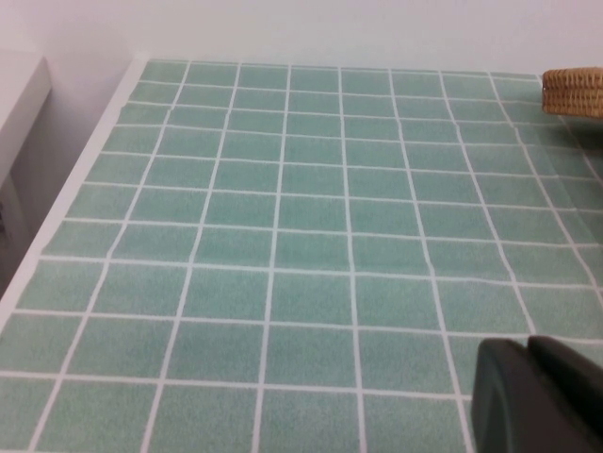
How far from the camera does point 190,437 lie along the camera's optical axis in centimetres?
28.1

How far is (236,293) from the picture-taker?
359 millimetres

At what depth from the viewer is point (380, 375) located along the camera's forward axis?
0.317 metres

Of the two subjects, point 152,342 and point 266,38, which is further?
point 266,38

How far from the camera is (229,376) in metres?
0.310

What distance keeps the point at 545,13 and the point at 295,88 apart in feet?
0.893

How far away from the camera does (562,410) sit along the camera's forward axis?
8.3cm

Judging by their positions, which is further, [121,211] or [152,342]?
[121,211]

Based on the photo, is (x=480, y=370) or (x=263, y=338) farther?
(x=263, y=338)

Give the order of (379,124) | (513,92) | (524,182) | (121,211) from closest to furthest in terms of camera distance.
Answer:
(121,211), (524,182), (379,124), (513,92)

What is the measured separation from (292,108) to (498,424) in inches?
19.55

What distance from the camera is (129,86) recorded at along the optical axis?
57.9 centimetres

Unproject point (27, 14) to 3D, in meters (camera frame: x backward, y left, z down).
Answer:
(-0.594, 0.280, -0.227)

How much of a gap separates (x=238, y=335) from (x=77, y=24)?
1.422 feet

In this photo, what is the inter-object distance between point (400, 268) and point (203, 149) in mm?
209

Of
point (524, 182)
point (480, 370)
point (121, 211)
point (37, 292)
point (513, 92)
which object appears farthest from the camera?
point (513, 92)

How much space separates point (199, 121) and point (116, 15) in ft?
0.549

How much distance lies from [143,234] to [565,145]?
0.392 m

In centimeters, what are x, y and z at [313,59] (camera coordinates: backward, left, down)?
(-62.8, -1.7, -19.1)

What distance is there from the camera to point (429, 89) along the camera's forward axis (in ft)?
2.014

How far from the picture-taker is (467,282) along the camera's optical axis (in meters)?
0.381

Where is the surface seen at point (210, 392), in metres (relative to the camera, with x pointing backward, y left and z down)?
(-0.301, 0.046, 0.083)

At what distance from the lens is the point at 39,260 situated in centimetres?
37.3
